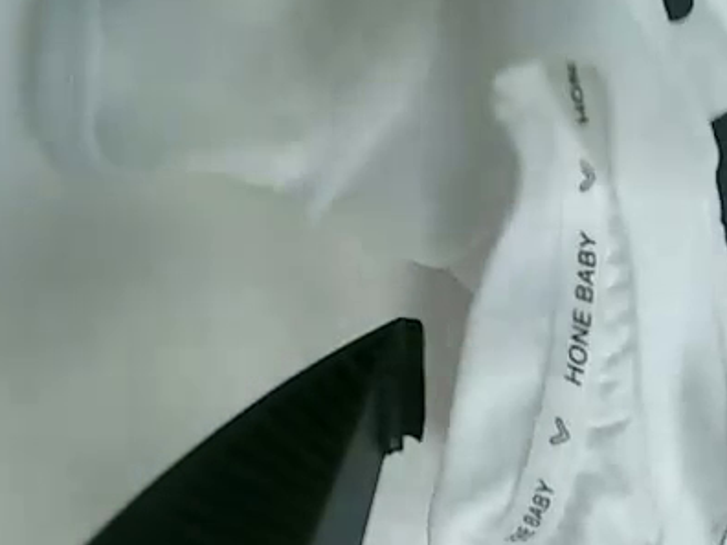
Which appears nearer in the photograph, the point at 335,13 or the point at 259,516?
the point at 259,516

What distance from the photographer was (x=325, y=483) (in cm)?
10.1

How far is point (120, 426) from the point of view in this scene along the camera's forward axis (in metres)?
0.226

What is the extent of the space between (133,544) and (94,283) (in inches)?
5.38

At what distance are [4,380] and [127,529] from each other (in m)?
0.148

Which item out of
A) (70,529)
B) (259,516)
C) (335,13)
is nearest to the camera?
(259,516)

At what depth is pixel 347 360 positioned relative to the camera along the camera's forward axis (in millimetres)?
124

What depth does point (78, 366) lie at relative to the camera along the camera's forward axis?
22.3cm

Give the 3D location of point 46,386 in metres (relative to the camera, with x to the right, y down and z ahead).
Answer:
(-0.080, 0.029, 0.225)

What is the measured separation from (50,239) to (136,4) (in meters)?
0.062

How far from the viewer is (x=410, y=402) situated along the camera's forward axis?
0.131 metres

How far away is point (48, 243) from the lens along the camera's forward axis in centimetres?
21.6

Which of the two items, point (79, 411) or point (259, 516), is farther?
point (79, 411)

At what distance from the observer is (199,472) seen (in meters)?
0.101

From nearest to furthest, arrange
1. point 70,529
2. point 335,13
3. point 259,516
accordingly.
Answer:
point 259,516
point 335,13
point 70,529

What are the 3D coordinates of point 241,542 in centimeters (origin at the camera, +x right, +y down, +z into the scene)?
(-1.3, 2.8, 9.2)

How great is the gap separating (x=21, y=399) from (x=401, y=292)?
10.0 cm

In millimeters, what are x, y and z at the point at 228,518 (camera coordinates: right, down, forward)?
(-14, 27, 95)

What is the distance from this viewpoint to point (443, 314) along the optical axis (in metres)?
0.212

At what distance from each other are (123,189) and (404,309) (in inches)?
2.95

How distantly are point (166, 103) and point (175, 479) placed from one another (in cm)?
12.7

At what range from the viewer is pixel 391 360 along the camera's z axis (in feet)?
0.413
